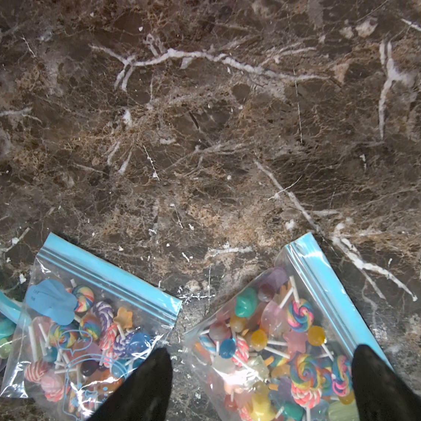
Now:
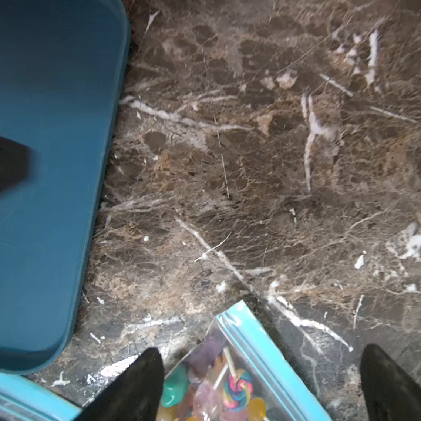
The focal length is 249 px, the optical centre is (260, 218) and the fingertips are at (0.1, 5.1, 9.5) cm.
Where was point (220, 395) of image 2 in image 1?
[285, 314]
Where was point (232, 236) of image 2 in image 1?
[303, 179]
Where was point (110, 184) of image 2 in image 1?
[203, 130]
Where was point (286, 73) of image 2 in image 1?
[365, 21]
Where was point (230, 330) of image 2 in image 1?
[298, 259]
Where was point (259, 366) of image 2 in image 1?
[321, 297]
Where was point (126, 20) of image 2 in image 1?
out of view
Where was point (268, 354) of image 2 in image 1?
[331, 289]
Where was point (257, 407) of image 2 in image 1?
[317, 333]
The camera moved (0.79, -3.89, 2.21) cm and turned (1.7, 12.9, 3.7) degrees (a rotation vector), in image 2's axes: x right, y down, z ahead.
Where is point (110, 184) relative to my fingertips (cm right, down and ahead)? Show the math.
In image 1: (203, 130)
Lens distortion: small, but non-square pixels can throw off triangulation
Depth by eye ~ 18.8 cm
Right of the camera ~ -11.3 cm
Down from the camera ~ -2.4 cm
From the fingertips = (right, down, depth) - fingertips = (-11.3, -2.4, 18.8) - (0.1, 5.1, 9.5) = (-11.4, -7.5, 9.3) cm
Between the fingers? no
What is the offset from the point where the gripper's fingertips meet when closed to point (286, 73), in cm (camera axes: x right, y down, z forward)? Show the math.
In image 1: (365, 21)
Lens distortion: small, but non-square pixels can throw off triangulation
Depth by eye ~ 19.3 cm
Right of the camera ~ 2.0 cm
Down from the camera ~ -10.5 cm
From the fingertips = (right, down, depth) - fingertips = (2.0, -10.5, 19.3) - (0.1, 5.1, 9.5) = (1.9, -15.6, 9.8) cm
Between the fingers? no
